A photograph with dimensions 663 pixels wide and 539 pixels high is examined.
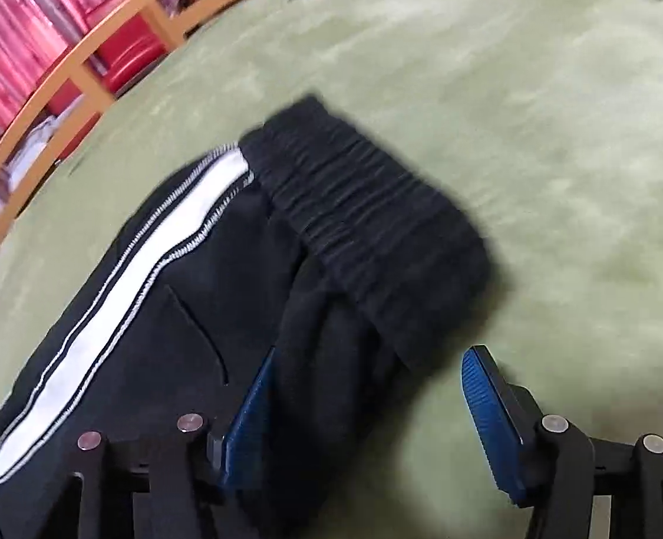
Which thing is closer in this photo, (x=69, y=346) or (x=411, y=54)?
(x=69, y=346)

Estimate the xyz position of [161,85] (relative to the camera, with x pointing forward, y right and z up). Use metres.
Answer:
(0.716, -0.415, 0.427)

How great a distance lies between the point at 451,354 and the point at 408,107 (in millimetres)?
175

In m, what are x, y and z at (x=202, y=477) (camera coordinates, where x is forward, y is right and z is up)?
(0.065, -0.029, -0.044)

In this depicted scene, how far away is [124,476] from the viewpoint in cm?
6.4

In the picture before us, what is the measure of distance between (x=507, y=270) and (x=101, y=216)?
1.649 feet

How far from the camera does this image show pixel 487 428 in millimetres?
84

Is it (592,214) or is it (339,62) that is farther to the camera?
(339,62)

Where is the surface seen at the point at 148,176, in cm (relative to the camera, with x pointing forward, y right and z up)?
(41.4, -23.7, 11.6)

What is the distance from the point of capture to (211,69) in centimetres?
56.1

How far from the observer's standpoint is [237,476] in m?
0.07

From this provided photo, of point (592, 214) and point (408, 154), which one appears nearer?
point (592, 214)

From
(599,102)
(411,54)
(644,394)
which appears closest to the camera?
(644,394)

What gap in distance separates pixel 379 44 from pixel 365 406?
1.102 feet

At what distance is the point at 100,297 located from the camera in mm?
210

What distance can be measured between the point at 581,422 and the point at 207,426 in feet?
0.40

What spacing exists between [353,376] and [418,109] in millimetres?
185

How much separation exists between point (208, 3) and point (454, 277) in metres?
1.14

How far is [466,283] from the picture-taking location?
13.0 centimetres

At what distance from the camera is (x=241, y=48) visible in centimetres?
55.4

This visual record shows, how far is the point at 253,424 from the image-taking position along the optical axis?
0.09 m

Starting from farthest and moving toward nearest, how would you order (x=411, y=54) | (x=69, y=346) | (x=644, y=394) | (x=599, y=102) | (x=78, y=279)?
(x=78, y=279), (x=411, y=54), (x=69, y=346), (x=599, y=102), (x=644, y=394)

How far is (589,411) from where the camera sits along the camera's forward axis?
9.9cm
